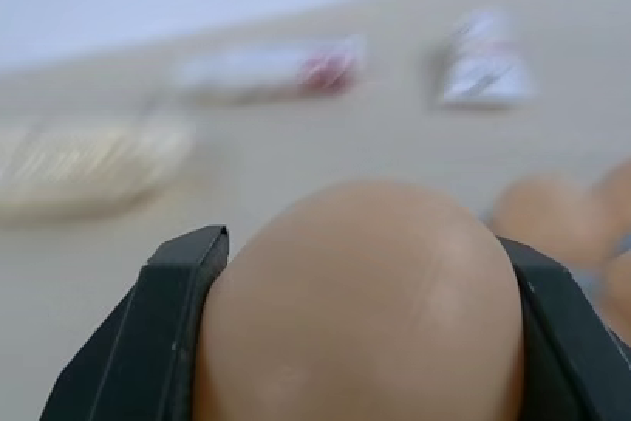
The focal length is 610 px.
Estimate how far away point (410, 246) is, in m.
0.071
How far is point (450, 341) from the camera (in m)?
0.066
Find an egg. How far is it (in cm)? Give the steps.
Pixel: (359, 355)
Endpoints: (197, 379), (521, 379)
Size in the image = 521 - 197 = 324 px
Real size ≈ 3.7 cm
Distance = focal length × real size / size in the image = 610 × 3.7 / 324 = 7.0 cm
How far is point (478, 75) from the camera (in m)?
0.435
